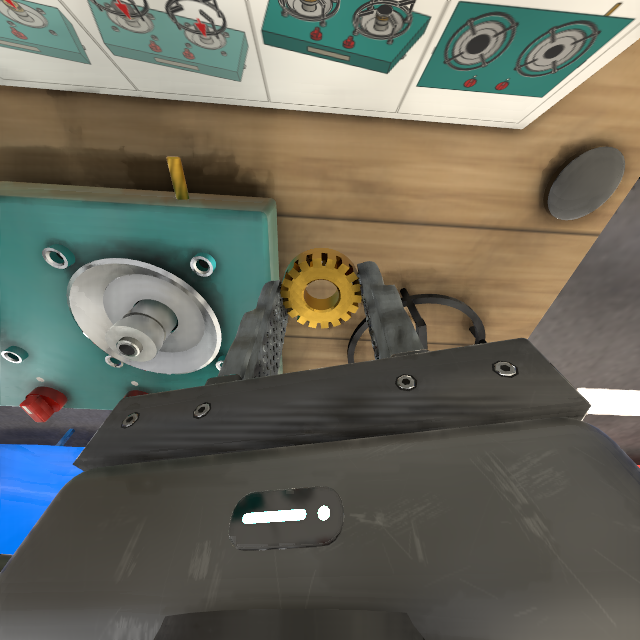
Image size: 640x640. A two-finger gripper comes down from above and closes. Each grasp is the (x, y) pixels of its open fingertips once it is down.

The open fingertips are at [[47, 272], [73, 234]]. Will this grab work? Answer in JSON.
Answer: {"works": true}

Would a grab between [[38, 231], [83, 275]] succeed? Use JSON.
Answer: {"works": false, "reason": "blocked"}

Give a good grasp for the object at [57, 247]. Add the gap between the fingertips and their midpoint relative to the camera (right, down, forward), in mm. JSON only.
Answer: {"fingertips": [[45, 264], [77, 245]], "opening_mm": 41, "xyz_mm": [-214, -54, 215]}

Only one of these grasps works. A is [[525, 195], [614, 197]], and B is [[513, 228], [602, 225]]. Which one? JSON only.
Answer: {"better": "A", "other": "slips"}

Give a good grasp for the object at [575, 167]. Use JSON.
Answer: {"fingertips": [[546, 228], [612, 130]]}

